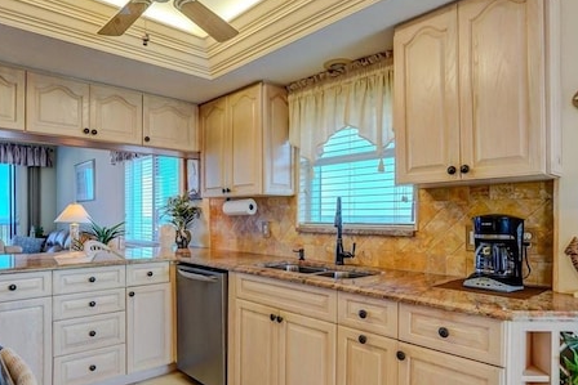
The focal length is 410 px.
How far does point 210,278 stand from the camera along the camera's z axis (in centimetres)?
260

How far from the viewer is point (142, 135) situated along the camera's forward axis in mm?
3171

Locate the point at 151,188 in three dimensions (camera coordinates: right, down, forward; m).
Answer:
(-1.71, -0.04, 4.95)

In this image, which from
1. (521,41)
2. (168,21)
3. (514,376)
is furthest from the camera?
(168,21)

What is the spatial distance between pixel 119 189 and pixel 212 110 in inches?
116

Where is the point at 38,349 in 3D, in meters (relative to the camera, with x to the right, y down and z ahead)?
(-1.56, 0.97, 2.38)

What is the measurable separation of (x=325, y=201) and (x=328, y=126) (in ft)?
1.76

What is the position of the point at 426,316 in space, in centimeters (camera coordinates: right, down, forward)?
(54, 49, 160)

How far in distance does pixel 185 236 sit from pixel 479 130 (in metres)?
2.68

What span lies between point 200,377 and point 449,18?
2.59 metres

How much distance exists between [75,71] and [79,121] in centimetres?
34

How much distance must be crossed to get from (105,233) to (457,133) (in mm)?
3334

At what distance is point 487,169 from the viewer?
184 cm

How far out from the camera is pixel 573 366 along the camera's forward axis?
1434 mm

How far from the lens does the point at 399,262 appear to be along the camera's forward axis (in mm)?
2440

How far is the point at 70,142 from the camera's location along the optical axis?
9.60 feet

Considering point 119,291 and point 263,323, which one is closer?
point 263,323

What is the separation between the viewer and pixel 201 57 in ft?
9.24

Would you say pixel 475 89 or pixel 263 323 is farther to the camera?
pixel 263 323

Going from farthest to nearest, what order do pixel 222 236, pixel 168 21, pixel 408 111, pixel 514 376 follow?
pixel 222 236, pixel 168 21, pixel 408 111, pixel 514 376

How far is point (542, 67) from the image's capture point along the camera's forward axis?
1724 mm

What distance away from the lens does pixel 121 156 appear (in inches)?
214

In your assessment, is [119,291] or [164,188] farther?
[164,188]
